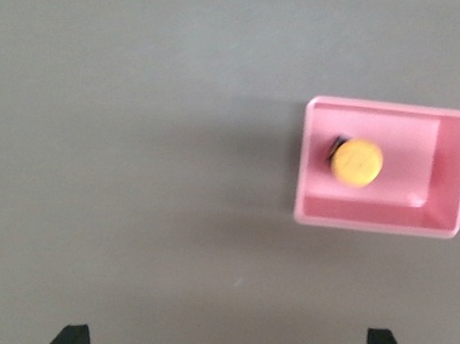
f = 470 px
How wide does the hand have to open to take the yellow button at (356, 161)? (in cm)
4.0 cm
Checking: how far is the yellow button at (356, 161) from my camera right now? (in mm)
394 mm
